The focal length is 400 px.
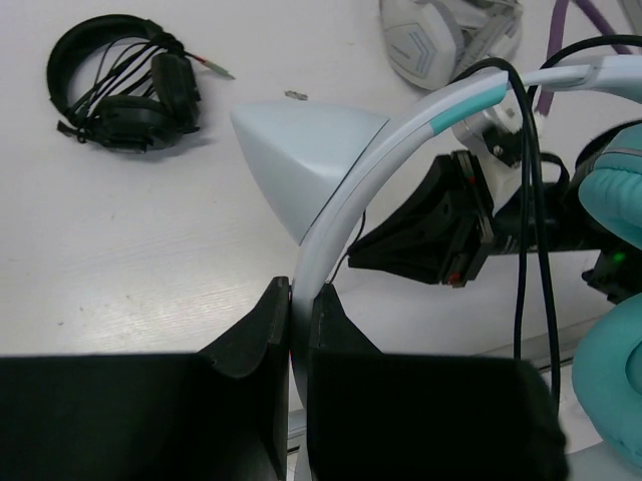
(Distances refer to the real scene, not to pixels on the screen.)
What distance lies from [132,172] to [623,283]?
504 millimetres

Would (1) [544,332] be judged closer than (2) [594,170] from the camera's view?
No

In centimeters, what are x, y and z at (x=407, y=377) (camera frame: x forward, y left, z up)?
(3.3, -0.7, -1.1)

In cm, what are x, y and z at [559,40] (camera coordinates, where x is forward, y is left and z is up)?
(60.2, -36.8, 31.5)

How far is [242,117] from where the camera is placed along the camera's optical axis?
0.124 m

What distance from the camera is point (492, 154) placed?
243 mm

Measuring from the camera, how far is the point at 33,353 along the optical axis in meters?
0.426

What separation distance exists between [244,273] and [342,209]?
0.375 m

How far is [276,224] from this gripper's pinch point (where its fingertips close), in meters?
0.345

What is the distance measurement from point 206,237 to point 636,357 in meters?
0.418

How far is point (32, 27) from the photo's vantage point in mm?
498

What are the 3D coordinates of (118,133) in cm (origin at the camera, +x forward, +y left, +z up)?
(43.4, 22.4, 12.3)

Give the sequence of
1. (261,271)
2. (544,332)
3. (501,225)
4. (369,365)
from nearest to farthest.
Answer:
(369,365)
(501,225)
(261,271)
(544,332)

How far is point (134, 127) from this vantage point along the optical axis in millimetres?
429

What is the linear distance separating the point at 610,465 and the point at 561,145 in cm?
51.8

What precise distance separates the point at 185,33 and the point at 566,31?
1.880 ft

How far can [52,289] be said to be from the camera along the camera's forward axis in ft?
1.446

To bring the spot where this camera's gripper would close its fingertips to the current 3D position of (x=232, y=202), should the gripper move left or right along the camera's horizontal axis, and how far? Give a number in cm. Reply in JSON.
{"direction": "left", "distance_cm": 10.4}

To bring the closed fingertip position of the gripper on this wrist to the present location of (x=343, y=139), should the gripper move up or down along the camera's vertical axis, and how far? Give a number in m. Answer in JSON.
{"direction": "up", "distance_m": 0.047}

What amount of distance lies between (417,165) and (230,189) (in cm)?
24.8

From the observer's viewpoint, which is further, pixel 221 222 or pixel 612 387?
pixel 221 222

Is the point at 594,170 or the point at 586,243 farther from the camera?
the point at 586,243

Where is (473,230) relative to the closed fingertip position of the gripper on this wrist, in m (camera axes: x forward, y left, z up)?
(0.128, -0.114, 0.026)

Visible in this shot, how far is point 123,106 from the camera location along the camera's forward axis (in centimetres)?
42.2

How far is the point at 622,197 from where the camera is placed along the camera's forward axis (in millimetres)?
124

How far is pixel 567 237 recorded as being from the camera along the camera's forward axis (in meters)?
0.288

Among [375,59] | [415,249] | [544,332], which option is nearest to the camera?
[415,249]
